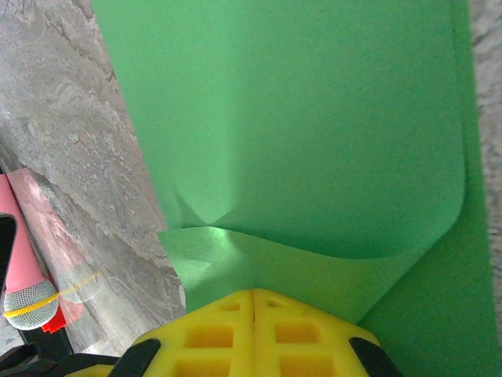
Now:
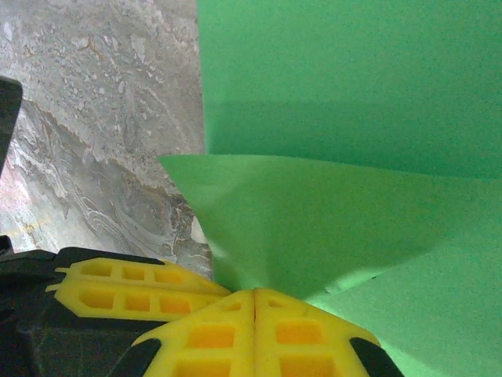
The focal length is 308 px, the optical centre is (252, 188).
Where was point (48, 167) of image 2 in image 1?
[77, 238]
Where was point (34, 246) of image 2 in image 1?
[82, 302]
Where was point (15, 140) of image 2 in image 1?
[53, 216]
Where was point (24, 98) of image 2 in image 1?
[51, 182]
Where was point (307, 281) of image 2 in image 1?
hidden
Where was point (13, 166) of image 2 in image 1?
[56, 236]
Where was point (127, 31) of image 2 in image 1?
[99, 128]
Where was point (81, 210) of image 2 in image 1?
[105, 276]
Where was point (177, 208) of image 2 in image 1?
[166, 278]
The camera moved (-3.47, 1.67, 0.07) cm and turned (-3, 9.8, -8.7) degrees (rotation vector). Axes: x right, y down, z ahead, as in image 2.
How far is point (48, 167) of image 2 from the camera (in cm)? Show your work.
In image 1: (77, 238)
Lens distortion: small
Without the rotation = (77, 238) rotated by (3, -9.8, 8.7) degrees = (-5, 192)
Shift in x = -5 − 48 = -53 px
Pixels from centre = -5 − 252 = -257 px
Depth = (focal length × move right − pixels from centre × move ahead) / shift = (308 × (-3.47) − (-257) × 0.07) / (-53) = (-1068.76 − (-17.99)) / (-53) = -1050.77 / (-53) = 19.8 cm
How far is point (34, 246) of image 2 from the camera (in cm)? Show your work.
In image 1: (82, 302)
Lens distortion: small
Without the rotation = (82, 302) rotated by (3, -9.8, 8.7) degrees = (-7, 263)
Shift in x = -7 − 34 = -41 px
Pixels from centre = -7 − 252 = -259 px
Depth = (focal length × move right − pixels from centre × move ahead) / shift = (308 × (-3.47) − (-259) × 0.07) / (-41) = (-1068.76 − (-18.13)) / (-41) = -1050.63 / (-41) = 25.6 cm
